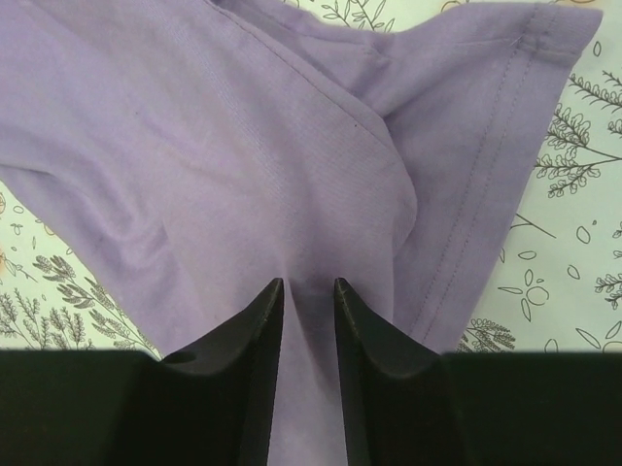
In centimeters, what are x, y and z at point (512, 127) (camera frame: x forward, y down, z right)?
(14.3, -4.1, 7.6)

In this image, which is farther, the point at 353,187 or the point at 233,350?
the point at 353,187

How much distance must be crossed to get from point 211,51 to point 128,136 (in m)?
0.065

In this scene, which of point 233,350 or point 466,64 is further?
point 466,64

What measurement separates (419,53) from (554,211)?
7.9 cm

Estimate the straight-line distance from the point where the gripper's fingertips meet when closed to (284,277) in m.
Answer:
0.028

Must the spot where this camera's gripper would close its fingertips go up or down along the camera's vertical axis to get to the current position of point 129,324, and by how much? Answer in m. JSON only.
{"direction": "down", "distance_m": 0.033}

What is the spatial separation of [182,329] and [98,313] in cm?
6.2

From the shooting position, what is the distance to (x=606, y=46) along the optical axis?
13.1 cm

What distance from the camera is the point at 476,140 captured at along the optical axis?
148 mm

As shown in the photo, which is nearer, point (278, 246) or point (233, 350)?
point (233, 350)

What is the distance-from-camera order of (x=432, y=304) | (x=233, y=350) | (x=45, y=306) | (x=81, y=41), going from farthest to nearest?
(x=45, y=306) → (x=81, y=41) → (x=432, y=304) → (x=233, y=350)

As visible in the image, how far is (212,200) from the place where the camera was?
18.0 cm

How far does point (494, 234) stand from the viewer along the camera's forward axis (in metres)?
0.153

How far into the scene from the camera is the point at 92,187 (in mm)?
204

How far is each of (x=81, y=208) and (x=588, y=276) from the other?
24.7cm

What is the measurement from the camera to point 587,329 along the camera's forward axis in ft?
0.498

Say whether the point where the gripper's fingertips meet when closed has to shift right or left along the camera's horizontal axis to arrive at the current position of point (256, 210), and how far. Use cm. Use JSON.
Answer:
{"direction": "left", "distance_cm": 2.3}

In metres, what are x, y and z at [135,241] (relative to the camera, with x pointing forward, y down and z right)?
(0.205, 0.002, -0.095)

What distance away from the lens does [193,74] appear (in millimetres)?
165

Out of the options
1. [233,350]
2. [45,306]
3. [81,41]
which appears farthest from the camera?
[45,306]

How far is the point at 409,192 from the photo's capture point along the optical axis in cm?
15.5

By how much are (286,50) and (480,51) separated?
74 millimetres

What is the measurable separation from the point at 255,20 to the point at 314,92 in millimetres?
43

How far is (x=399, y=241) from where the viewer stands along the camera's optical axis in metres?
0.162

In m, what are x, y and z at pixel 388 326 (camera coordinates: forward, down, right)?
(0.096, 0.022, 0.019)

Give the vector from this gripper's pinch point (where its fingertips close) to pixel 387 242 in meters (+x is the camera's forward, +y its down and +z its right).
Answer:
(0.010, -0.017, 0.033)
